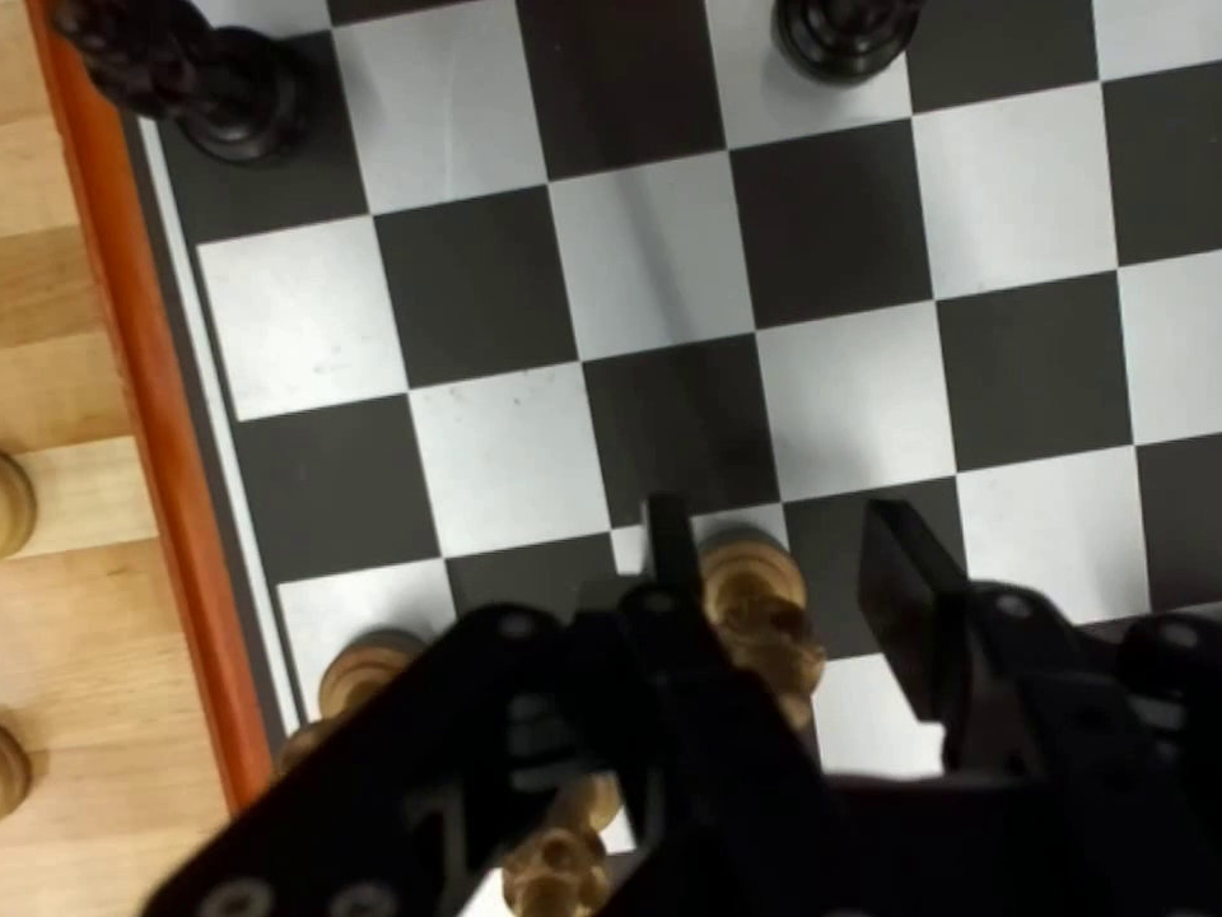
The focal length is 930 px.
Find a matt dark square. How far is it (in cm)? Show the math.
Position in the image: (1202, 119)
Opposite edges: (1191, 68), (1221, 247)
Size in the image = √((1221 − 1191)² + (247 − 68)²) = 181 px
Actual size ≈ 3.8 cm
Depth = focal length × actual size ÷ size in the image = 930 × 3.8 ÷ 181 = 19.5 cm
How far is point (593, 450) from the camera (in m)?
0.21
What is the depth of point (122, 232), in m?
0.22
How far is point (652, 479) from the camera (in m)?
0.22
